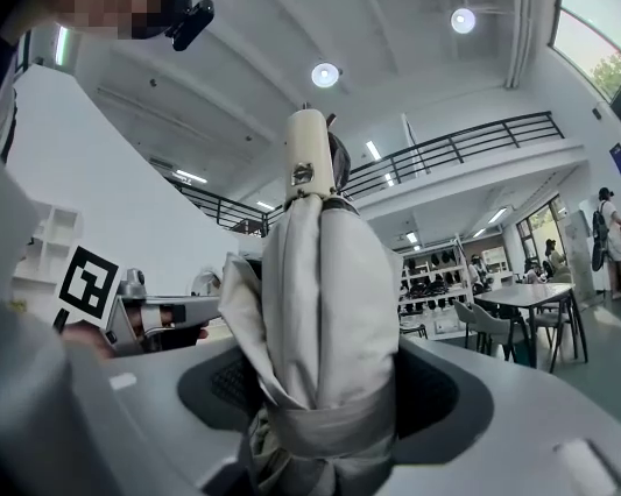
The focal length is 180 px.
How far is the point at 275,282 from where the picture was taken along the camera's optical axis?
2.80 inches

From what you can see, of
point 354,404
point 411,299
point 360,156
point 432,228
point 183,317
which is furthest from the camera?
point 360,156

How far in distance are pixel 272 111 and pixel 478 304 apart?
5.70 meters

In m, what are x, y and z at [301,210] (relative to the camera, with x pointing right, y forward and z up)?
(-0.004, 0.076, 0.016)

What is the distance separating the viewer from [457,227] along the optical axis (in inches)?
143.80

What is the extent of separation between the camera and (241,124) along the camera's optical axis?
4.09 meters

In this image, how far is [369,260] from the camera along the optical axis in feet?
0.23

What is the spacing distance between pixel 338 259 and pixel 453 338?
338.6cm

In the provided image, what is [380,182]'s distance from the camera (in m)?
3.49

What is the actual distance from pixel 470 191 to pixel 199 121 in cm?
640.1

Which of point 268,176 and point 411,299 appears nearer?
point 411,299

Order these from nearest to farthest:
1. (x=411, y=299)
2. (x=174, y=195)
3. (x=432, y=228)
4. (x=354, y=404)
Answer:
(x=354, y=404) → (x=174, y=195) → (x=411, y=299) → (x=432, y=228)

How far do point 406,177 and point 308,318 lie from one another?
155.54 inches

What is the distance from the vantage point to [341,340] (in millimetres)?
58

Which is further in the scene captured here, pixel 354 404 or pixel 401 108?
pixel 401 108

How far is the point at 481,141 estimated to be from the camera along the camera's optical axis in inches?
83.21

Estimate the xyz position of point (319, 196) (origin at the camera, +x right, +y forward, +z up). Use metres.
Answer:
(0.004, 0.082, 0.025)

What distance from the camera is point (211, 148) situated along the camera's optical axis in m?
4.65

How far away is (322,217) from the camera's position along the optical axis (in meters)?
0.07

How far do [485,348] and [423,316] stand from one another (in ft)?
4.97

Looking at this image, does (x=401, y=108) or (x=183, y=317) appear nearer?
(x=183, y=317)

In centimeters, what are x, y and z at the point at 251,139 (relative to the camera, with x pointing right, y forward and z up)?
(-176.6, 456.9, 310.9)

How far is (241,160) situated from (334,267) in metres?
6.24
